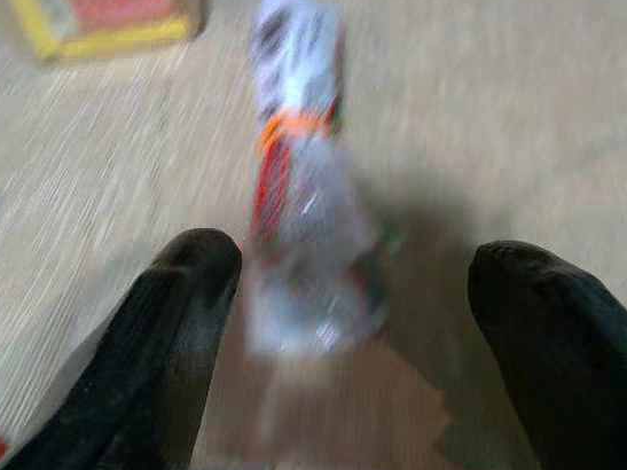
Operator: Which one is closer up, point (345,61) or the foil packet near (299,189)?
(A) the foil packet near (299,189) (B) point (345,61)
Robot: A
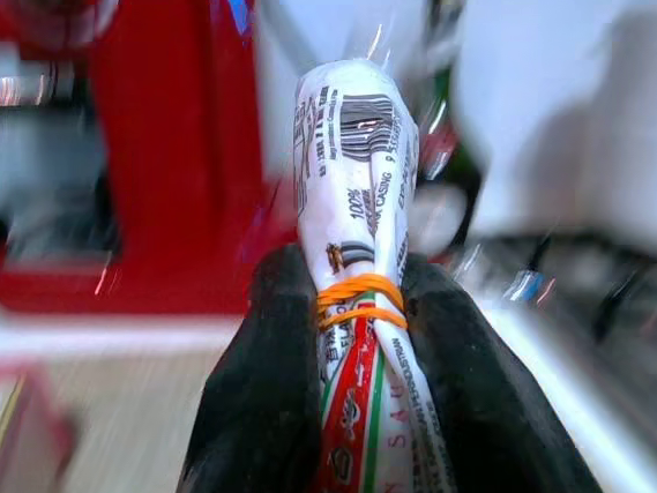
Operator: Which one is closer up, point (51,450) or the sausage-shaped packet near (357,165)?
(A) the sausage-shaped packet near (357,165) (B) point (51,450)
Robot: A
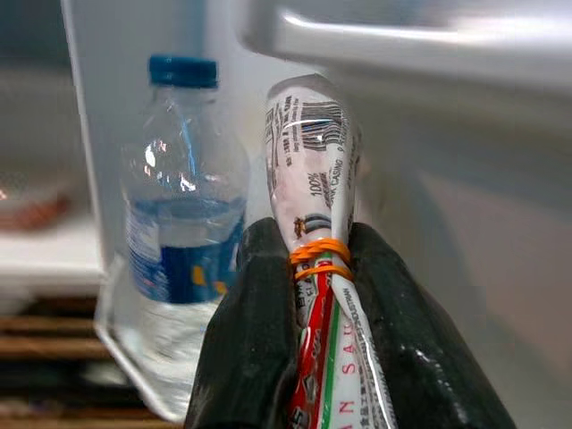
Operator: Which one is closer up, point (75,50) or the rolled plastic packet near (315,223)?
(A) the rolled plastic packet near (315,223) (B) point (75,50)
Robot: A
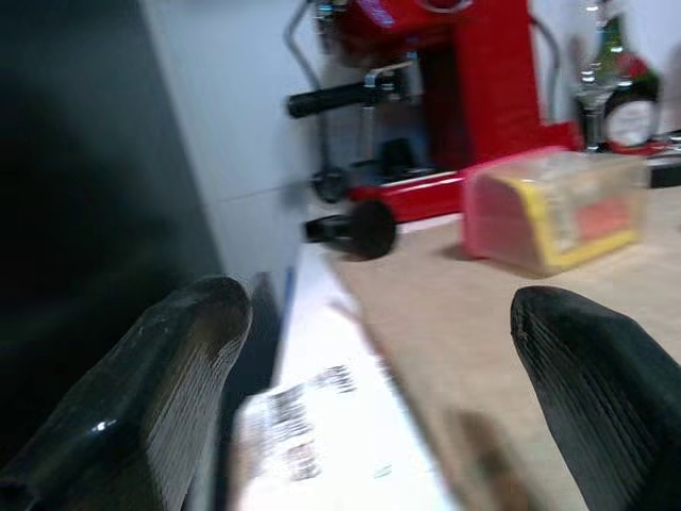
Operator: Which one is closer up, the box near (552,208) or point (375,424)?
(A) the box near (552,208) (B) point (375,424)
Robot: B
